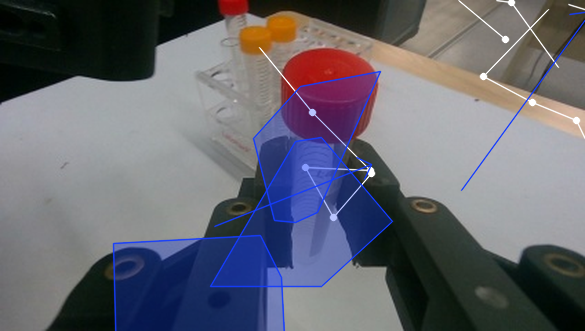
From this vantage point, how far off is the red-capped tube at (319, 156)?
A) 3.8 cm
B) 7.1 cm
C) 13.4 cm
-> B
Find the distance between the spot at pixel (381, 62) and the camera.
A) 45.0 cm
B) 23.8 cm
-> A
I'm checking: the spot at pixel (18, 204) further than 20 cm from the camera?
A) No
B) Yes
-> B
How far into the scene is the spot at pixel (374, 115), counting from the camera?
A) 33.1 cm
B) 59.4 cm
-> A
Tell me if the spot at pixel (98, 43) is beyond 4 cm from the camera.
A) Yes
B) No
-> A
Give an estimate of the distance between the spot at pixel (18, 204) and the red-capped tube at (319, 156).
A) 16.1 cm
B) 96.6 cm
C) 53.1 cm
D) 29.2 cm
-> D
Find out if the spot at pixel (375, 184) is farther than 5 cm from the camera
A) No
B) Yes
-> B
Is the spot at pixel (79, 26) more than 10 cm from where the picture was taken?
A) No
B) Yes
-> A
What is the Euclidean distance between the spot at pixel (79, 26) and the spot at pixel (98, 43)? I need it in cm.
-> 0.5 cm.
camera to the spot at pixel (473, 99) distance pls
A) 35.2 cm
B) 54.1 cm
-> A
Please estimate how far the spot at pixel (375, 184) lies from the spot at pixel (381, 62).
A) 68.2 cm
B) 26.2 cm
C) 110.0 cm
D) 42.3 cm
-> D
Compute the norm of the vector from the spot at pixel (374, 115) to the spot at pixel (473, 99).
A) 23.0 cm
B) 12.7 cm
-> B
